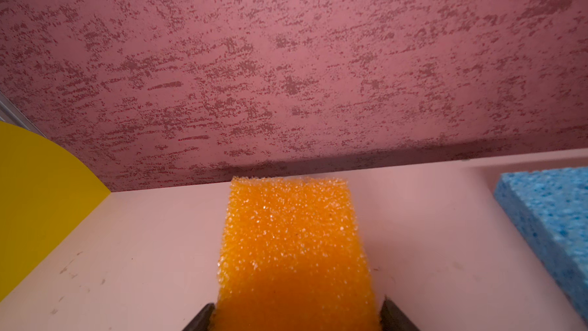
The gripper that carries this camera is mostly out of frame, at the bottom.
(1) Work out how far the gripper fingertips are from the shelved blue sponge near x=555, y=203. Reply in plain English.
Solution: Straight-line range from the fingertips to the shelved blue sponge near x=555, y=203: 0.142 m.
